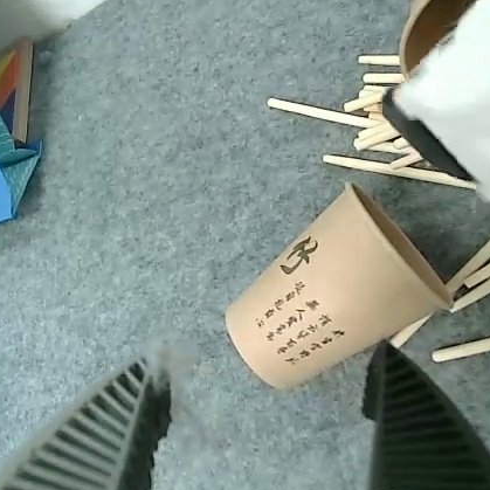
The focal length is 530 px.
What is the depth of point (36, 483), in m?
0.086
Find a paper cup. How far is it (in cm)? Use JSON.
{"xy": [352, 281], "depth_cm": 22.0}
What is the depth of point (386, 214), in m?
0.290
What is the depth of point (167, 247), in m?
0.362
